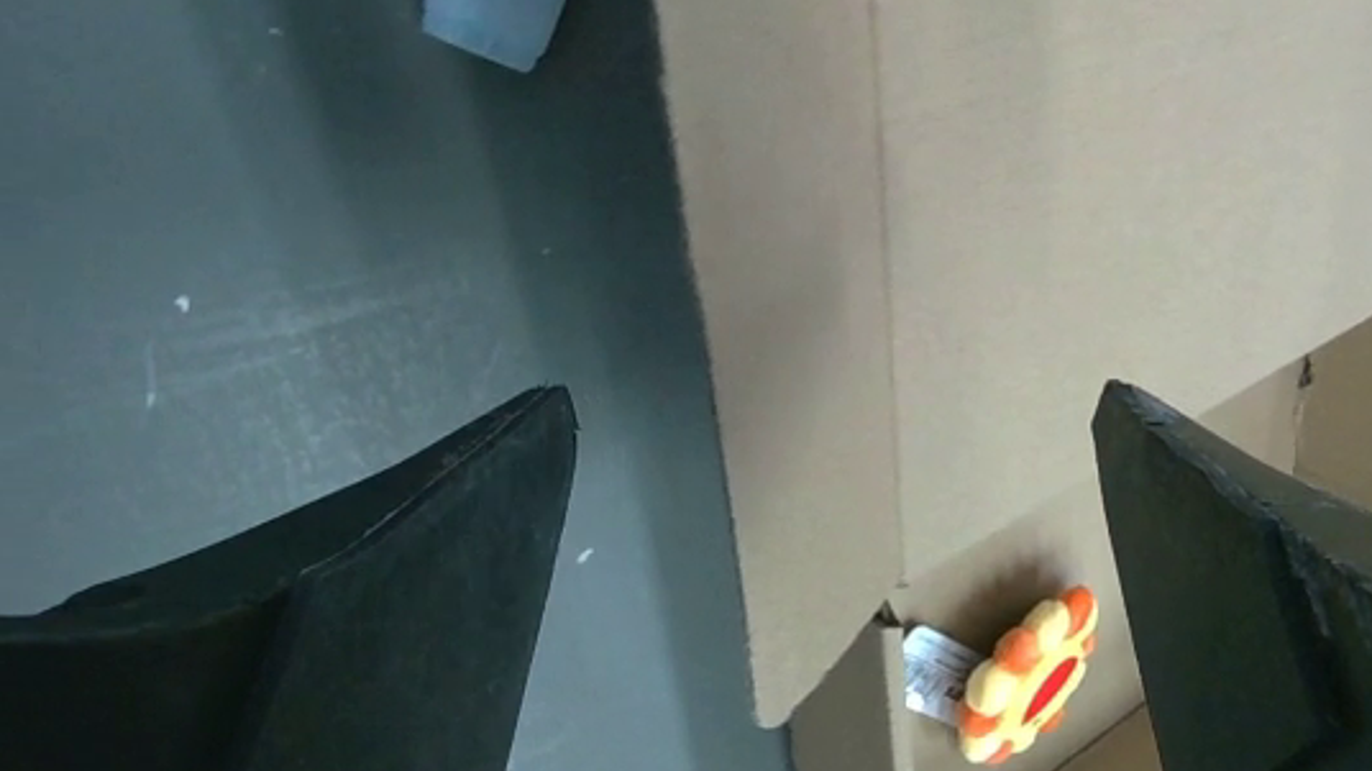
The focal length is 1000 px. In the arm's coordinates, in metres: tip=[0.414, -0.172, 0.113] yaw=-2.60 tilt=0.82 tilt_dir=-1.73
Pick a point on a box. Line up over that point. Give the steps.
Box: pixel (1127, 24)
Where the gripper would land: (778, 381)
Error right in the image ≈ 0.086 m
Error up in the image ≈ 0.054 m
Image right, in the arm's axes = (cos(yaw), sin(yaw)) = (cos(-2.60), sin(-2.60)) = (-0.857, -0.516)
Image up, in the arm's axes = (-sin(yaw), cos(yaw)) = (0.516, -0.857)
Move = error right × image right + error up × image up = 0.086 × (-0.857, -0.516) + 0.054 × (0.516, -0.857) = (-0.046, -0.091) m
Goal = tip + move = (0.414, -0.172) + (-0.046, -0.091) = (0.368, -0.263) m
Length of the move = √((-0.046)² + (-0.091)²) = 0.102 m
Lined up before the move (within 0.02 m)? 0.102 ≥ 0.02, so no
